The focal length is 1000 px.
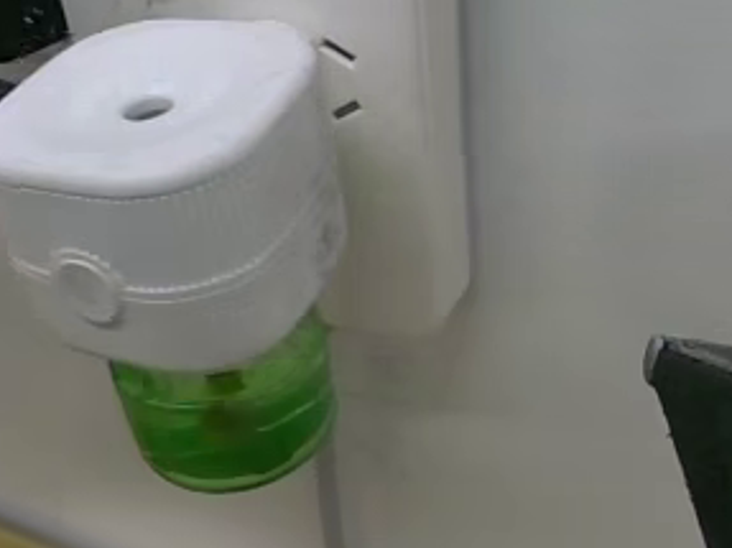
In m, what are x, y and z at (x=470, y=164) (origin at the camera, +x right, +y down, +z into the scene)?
(0.024, -0.026, 0.242)

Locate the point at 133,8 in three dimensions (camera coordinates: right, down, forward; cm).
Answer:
(-5.2, -6.0, 22.0)

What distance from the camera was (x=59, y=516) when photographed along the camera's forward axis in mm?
418

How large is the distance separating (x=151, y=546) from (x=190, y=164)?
0.929 feet

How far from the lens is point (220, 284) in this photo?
16.6 cm

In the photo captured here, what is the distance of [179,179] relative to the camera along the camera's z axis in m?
0.153

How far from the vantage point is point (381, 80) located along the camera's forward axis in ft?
0.691

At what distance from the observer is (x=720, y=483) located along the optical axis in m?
0.095

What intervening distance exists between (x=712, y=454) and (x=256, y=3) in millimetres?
146

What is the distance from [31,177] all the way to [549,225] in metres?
0.133

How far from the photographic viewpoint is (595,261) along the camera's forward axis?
247mm

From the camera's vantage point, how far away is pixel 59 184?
0.152 meters

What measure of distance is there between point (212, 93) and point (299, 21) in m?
0.039

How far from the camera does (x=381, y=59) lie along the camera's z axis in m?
0.208

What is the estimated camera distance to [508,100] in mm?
231

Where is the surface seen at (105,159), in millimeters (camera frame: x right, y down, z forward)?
(-41, -18, 155)

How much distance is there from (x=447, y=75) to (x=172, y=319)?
8.2 cm
